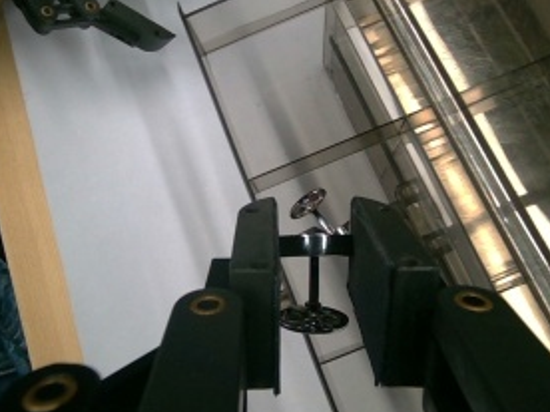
Depth of the spot at pixel <495, 411> from the viewer? In m, please. No need to be exact. Digits only.
0.05
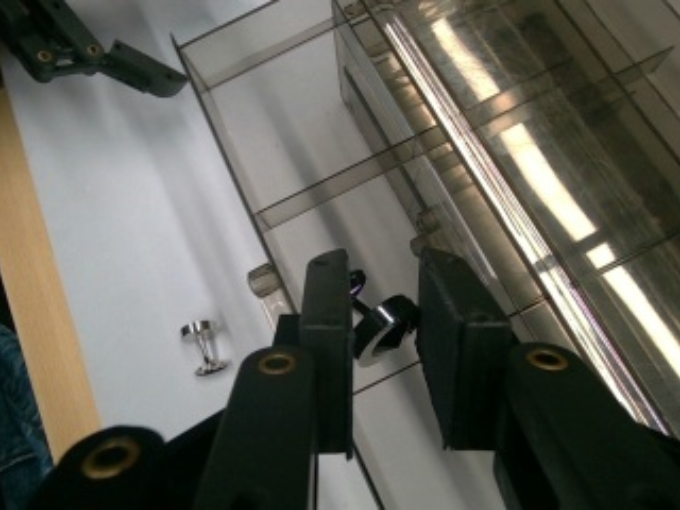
Depth of the spot at pixel <370, 304> from the viewer? In m, please. No need to be exact. Digits only.
0.24
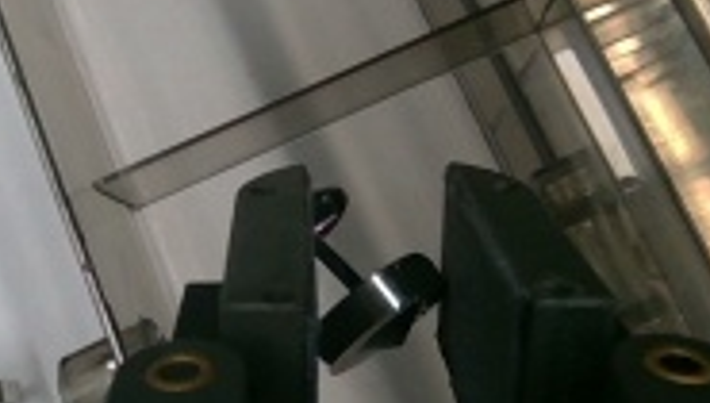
Depth of the spot at pixel <13, 378> from the viewer? In m, please. No need to be exact. Digits only.
0.18
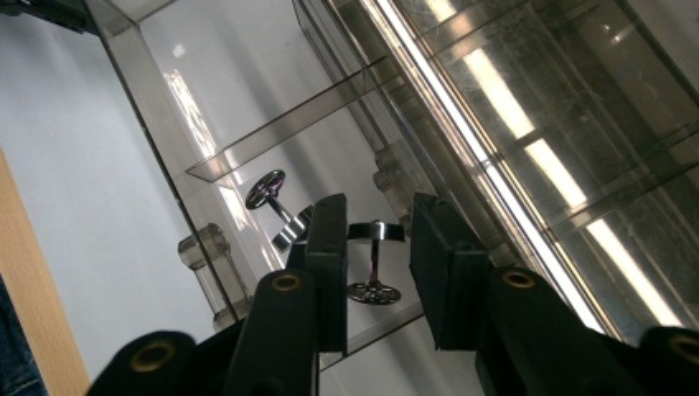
Depth of the spot at pixel <411, 58> from the viewer? In m, please. No need to be exact. Digits only.
0.09
